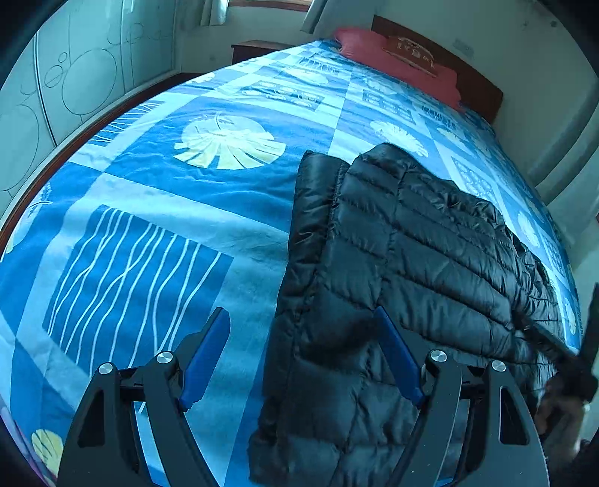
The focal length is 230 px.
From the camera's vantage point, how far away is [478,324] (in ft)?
0.419

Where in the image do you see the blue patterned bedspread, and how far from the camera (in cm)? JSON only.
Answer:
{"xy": [157, 209], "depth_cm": 17.5}

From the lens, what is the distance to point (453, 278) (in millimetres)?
143

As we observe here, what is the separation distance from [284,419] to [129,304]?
0.134 meters

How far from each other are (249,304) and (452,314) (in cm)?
14.5

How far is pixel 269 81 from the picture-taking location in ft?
1.326

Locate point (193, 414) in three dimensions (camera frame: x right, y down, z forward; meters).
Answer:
(-0.070, 0.106, 0.108)

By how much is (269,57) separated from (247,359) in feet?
2.795

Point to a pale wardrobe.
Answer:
[75, 75]

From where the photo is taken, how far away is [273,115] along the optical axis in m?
0.303

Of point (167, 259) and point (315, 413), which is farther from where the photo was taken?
point (167, 259)

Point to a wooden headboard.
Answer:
(483,89)

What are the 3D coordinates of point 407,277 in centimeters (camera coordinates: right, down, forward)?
(6.9, 1.7, 13.7)

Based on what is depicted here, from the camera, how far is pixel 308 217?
0.154 metres

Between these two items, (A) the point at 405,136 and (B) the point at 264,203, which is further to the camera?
(A) the point at 405,136

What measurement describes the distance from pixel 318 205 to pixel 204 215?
0.098 metres

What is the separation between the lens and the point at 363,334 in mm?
113

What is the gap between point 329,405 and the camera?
0.094 meters

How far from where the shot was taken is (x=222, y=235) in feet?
0.590

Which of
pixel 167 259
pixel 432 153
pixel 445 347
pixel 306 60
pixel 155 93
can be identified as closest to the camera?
pixel 445 347
